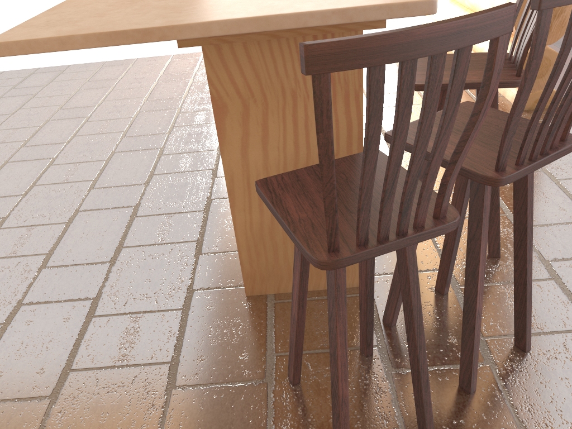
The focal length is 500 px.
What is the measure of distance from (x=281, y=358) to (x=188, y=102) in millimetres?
3134

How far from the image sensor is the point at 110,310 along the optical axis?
2.25 metres

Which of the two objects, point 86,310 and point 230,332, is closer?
point 230,332

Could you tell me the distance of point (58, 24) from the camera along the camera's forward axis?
1.43 meters

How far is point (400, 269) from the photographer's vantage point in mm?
1313

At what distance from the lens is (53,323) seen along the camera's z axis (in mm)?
2215

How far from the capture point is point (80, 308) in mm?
2284

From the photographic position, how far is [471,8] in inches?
167

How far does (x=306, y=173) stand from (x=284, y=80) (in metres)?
0.48

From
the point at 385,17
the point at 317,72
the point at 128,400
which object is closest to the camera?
the point at 317,72

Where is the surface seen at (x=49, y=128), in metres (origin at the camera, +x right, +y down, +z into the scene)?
(-2.03, -0.74, 4.26)

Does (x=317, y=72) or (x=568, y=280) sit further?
(x=568, y=280)

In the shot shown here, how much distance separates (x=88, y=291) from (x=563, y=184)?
2.60 m

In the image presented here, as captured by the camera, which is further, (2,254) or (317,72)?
(2,254)

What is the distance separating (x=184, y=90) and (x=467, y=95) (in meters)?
2.59

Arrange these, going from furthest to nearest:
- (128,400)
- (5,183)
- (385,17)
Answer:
1. (5,183)
2. (128,400)
3. (385,17)

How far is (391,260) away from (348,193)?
1185 millimetres

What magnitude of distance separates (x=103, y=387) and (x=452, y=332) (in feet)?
4.50

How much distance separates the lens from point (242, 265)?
2152 millimetres

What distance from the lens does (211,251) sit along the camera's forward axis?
2.56 meters

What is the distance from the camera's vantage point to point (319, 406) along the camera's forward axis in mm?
1738

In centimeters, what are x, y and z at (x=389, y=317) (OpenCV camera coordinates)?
(42, 42, 200)

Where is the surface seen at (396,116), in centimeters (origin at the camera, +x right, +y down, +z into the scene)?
(19, -17, 87)
